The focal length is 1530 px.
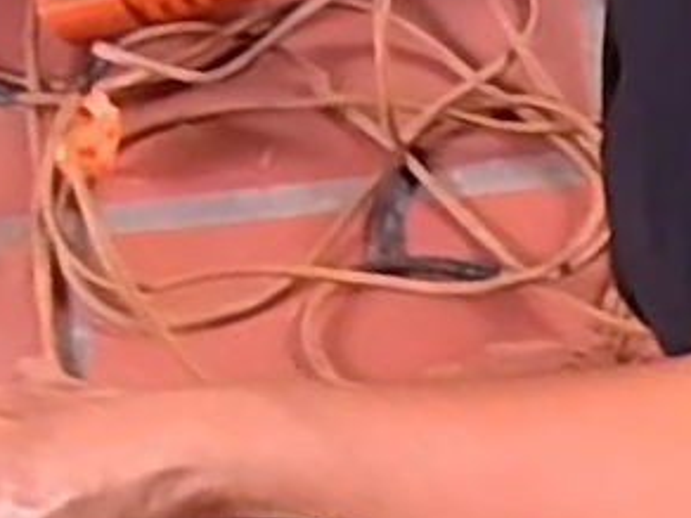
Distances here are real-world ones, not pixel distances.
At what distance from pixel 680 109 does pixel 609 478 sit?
9.5 cm

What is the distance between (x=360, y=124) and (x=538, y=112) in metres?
0.094

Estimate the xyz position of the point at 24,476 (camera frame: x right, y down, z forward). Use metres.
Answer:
(-0.084, 0.057, 0.424)

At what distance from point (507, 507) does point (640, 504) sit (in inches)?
1.38

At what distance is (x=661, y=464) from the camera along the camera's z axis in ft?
1.195

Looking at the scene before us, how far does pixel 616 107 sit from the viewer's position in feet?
1.314

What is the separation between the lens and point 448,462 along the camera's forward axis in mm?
391

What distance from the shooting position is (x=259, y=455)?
1.326 feet

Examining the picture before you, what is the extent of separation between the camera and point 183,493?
1.341 feet

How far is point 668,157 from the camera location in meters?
0.390

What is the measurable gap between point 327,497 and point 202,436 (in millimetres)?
36

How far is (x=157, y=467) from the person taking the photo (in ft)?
1.345

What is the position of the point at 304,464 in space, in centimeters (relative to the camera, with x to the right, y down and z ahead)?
(-1.0, 5.2, 40.2)

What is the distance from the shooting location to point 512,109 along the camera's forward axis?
804 millimetres

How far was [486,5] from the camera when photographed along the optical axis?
833mm

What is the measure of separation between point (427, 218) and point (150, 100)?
0.548ft

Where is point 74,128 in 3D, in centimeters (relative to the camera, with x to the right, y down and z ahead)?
(-13.3, -6.5, 77.1)
